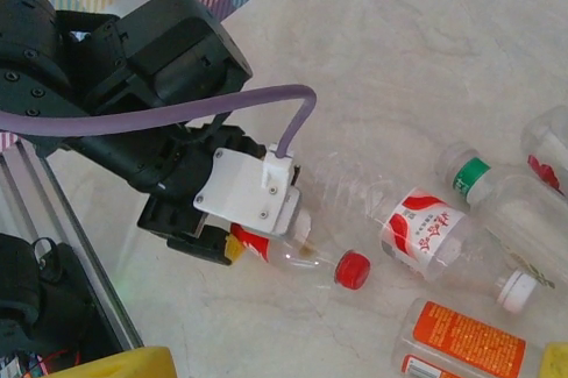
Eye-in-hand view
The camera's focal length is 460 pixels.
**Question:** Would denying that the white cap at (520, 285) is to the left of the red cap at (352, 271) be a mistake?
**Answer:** no

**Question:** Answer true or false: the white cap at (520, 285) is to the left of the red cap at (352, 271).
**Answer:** false

